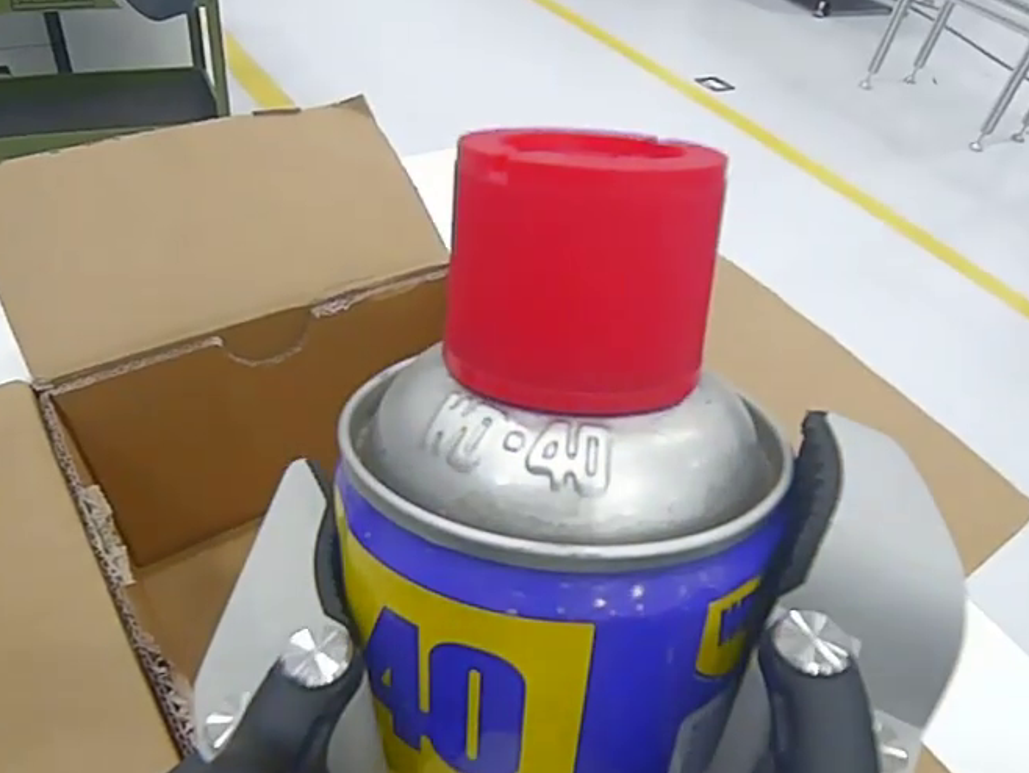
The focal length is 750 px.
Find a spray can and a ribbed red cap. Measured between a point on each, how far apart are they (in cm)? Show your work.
Spray can: at (562, 523), depth: about 8.5 cm
Ribbed red cap: at (582, 237), depth: about 8.2 cm
Difference in the image plane: about 3.2 cm
Depth difference = 8.5 - 8.2 = 0.3 cm
Straight-line distance = sqrt(difference in the image plane^2 + depth difference^2) = sqrt(3.2^2 + 0.3^2) = 3.2 cm
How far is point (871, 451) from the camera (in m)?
0.099
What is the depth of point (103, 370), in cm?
34.8
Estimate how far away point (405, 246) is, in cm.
42.0
